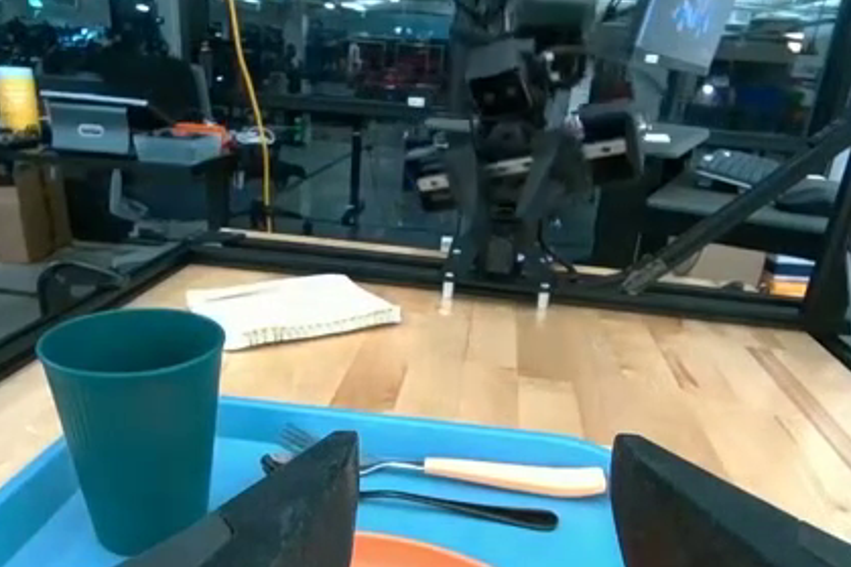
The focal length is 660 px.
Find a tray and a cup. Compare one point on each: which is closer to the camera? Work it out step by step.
Tray: at (21, 541), depth: about 32.2 cm
Cup: at (124, 389), depth: about 28.6 cm
Depths: 28.6 < 32.2
Closer: cup
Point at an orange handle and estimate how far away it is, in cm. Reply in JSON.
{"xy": [535, 480], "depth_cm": 40.6}
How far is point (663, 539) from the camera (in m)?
0.09
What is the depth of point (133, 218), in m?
2.76
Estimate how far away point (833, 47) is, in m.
3.68
